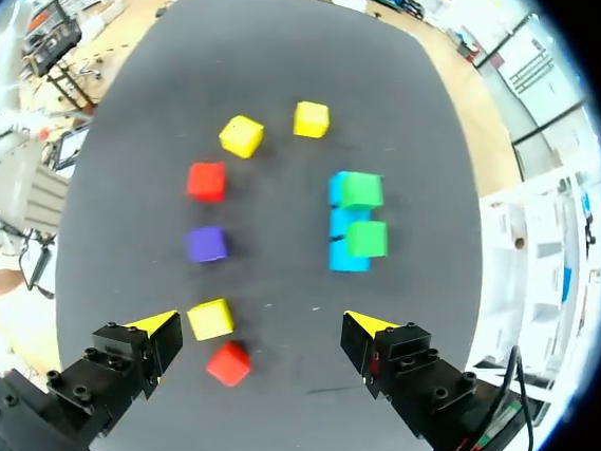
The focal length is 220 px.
If a cursor moved straight across the picture from right to left, would it pass the red cube at (228, 365) before the green cube at (367, 236)? no
If you edit the photo so the small yellow cube at (311, 116) and the small purple cube at (205, 241) trade places, would the small yellow cube at (311, 116) then be on the right or left of the small purple cube at (205, 241)? left
If the gripper ignored the item closer to the image's bottom edge, which of the small yellow cube at (311, 116) or the small purple cube at (205, 241) would it pick? the small yellow cube
Starting a slow downward pan at the top of the picture, which would a viewer see before the other: the small yellow cube at (311, 116) or the small purple cube at (205, 241)? the small yellow cube
